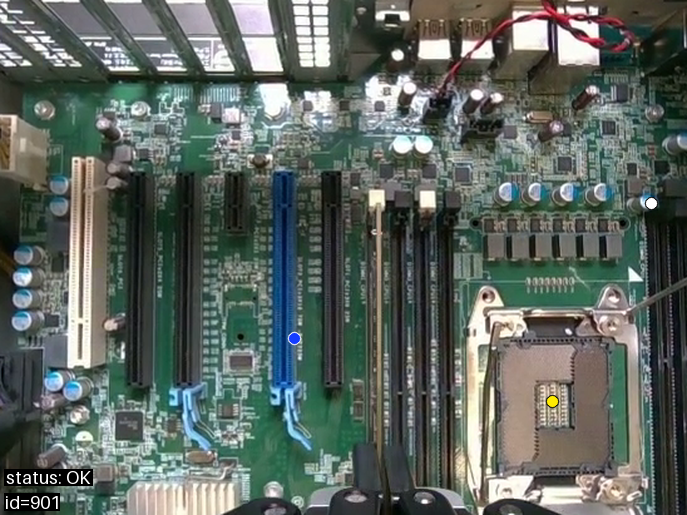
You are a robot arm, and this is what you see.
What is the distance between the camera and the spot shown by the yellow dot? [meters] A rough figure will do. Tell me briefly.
Somewhere near 0.21m.
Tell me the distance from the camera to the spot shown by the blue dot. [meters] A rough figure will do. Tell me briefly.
Around 0.21m.
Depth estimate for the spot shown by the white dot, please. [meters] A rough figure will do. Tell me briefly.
0.21m or so.
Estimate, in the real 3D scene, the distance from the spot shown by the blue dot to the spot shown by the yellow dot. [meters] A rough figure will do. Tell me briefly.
Just about 0.12m.
